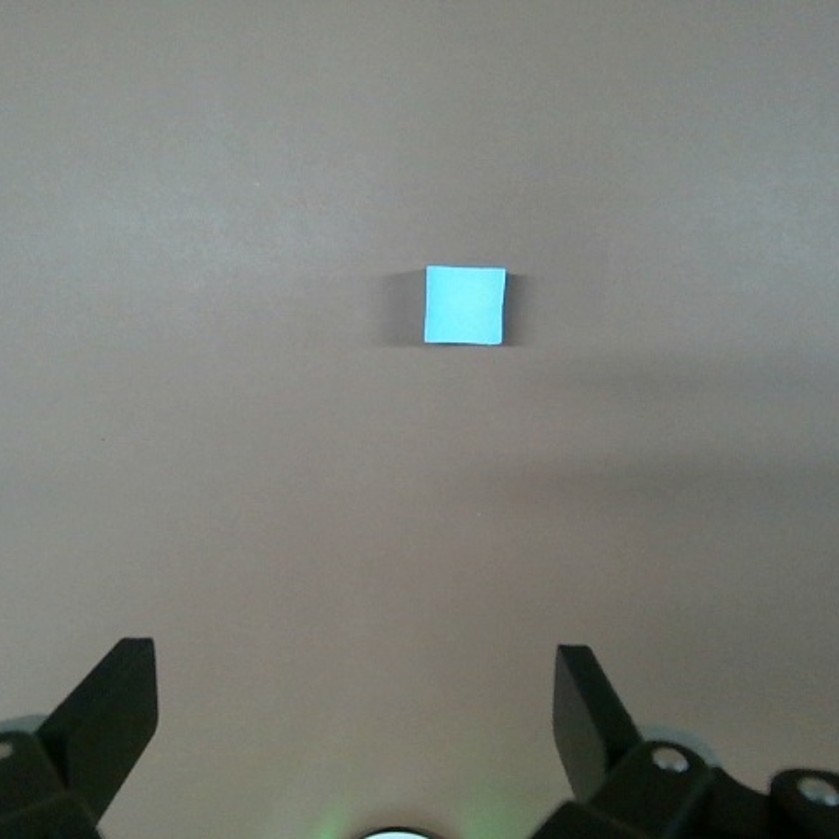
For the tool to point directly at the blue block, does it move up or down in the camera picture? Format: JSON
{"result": "up"}

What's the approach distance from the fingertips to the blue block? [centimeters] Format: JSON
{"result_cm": 37.5}

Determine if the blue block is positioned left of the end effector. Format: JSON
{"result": false}

